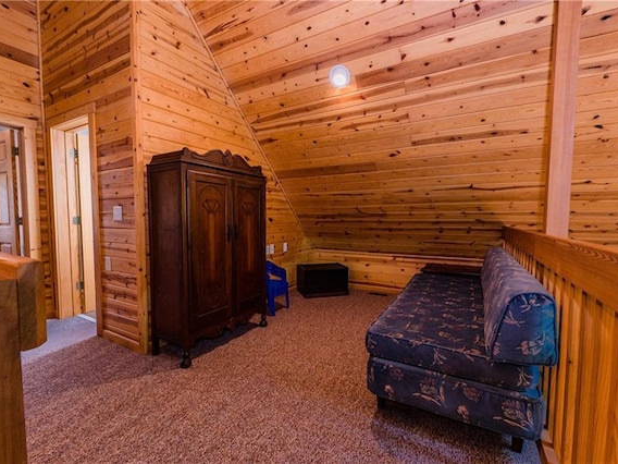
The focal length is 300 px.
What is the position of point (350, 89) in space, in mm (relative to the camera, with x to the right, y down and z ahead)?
(375, -1263, 2625)

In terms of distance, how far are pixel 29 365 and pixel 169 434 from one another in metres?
1.49

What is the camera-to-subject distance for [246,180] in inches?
106

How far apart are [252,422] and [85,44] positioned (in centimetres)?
337

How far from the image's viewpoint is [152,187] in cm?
230

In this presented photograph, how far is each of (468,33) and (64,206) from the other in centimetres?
392

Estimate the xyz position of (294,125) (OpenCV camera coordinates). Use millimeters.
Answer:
(-153, -1120, 3120)

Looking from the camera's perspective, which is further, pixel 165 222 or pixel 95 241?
pixel 95 241

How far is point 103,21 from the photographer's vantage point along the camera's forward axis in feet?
8.16

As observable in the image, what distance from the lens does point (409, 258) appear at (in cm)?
411

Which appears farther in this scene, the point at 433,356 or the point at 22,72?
the point at 22,72

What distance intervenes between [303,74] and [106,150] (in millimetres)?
1843

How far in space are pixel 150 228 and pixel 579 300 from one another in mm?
2628

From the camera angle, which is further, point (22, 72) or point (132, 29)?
point (22, 72)

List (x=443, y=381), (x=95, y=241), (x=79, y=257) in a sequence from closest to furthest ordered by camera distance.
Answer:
(x=443, y=381) < (x=95, y=241) < (x=79, y=257)

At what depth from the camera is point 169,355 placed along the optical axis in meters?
2.36

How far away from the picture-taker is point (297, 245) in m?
4.53

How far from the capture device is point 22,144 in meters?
2.92

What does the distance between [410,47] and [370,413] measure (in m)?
2.50

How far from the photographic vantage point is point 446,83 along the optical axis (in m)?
2.28

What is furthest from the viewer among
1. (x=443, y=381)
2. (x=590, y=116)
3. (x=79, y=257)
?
(x=79, y=257)

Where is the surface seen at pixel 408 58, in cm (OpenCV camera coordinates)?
(76, -133, 226)

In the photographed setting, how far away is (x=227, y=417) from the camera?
1655 millimetres
